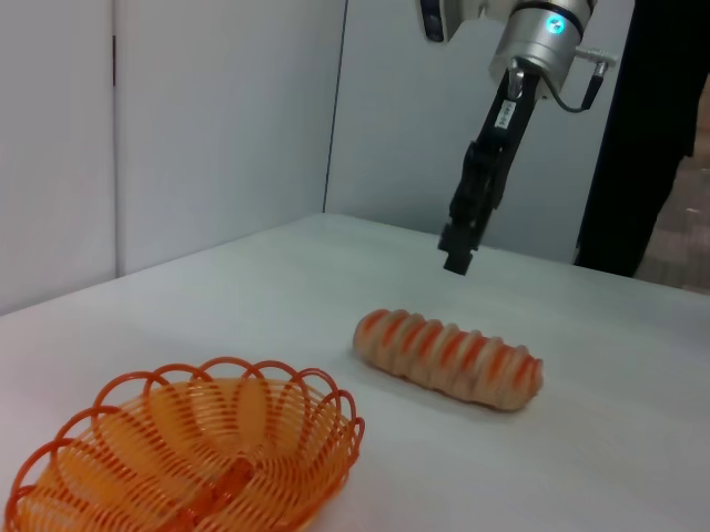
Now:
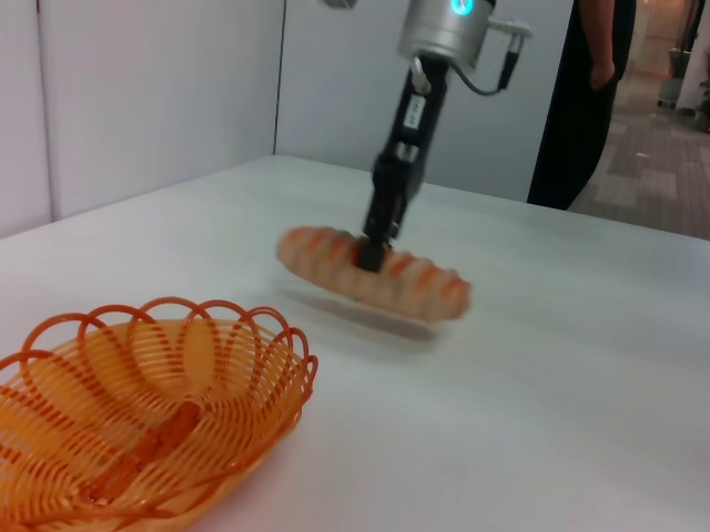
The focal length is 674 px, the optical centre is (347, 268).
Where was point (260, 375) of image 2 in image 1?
[308, 434]
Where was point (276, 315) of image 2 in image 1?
[325, 377]
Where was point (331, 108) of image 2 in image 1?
[379, 168]
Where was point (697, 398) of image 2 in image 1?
out of view
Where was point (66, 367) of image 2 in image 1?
[131, 422]
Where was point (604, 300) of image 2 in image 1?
[649, 367]
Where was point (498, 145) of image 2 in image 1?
[543, 206]
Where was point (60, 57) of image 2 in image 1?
[132, 126]
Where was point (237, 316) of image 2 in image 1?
[289, 376]
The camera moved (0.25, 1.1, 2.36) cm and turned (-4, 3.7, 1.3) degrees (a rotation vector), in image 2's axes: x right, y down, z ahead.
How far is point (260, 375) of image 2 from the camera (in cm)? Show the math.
In image 1: (308, 434)
Lens distortion: small
Without the rotation = (308, 434) rotated by (4, -3.7, -1.3) degrees = (268, 387)
Disparity in y = 387 - 375 = 12 px
Pixels from centre = 387 - 268 = 119 px
Depth = (focal length × move down - pixels from centre × move ahead) / disparity = (674 × 1.1 - 119 × 2.36) / 12 = (741.4 - 280.84) / 12 = 460.56 / 12 = 38.4 cm
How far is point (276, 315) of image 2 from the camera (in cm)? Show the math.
In image 1: (325, 377)
Lens distortion: small
Without the rotation = (325, 377) rotated by (4, -3.7, -1.3) degrees = (284, 330)
Disparity in y = 330 - 315 = 15 px
Pixels from centre = 330 - 268 = 62 px
Depth = (focal length × move down - pixels from centre × move ahead) / disparity = (674 × 1.1 - 62 × 2.36) / 15 = (741.4 - 146.32) / 15 = 595.08 / 15 = 39.7 cm
